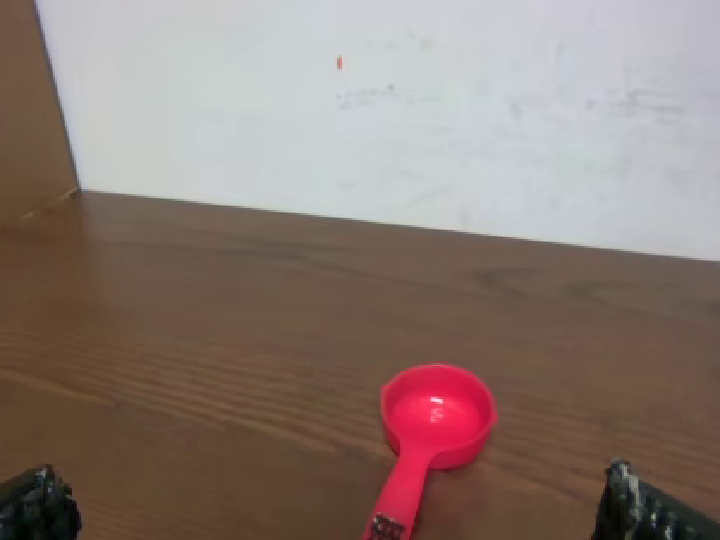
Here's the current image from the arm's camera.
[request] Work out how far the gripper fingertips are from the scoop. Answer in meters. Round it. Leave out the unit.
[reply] 0.25
